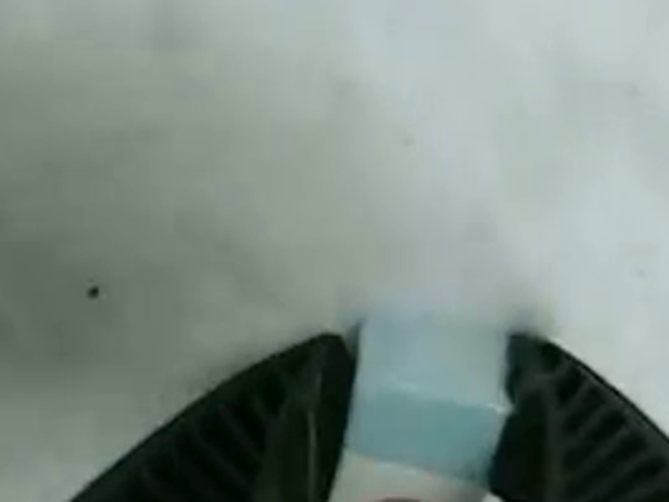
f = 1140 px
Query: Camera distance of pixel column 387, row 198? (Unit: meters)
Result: 0.135m
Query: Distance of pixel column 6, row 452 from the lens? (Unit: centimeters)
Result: 15.2cm
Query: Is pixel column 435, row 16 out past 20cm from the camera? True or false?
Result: false
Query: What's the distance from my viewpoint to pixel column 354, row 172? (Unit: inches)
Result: 5.3in
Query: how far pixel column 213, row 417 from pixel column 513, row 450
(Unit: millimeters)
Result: 34mm
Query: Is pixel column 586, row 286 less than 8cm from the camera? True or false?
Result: false
